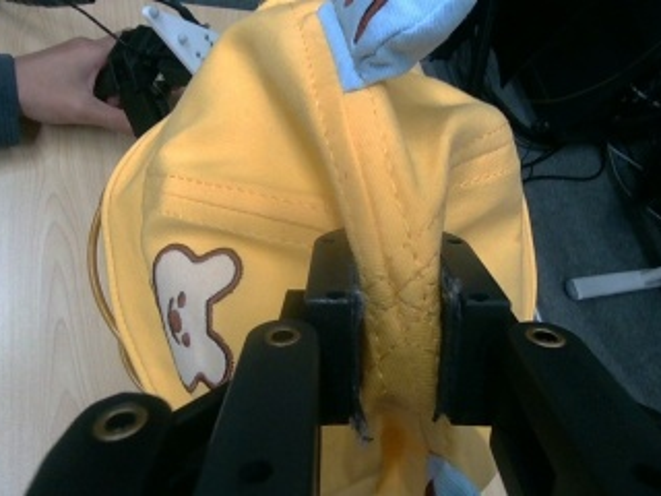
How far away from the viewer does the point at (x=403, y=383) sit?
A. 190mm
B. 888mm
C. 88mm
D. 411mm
C

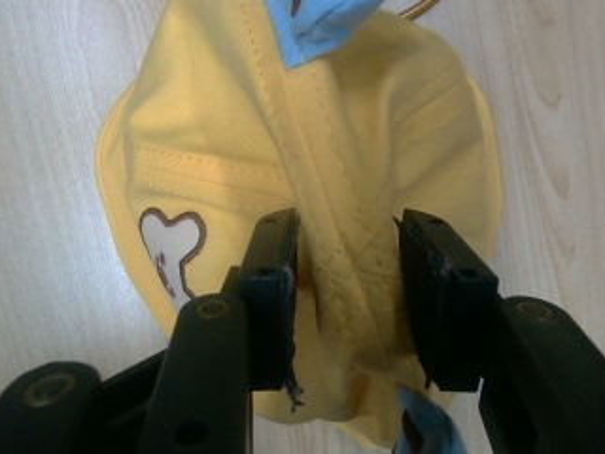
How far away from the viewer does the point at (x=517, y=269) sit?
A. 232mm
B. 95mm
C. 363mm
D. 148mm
A

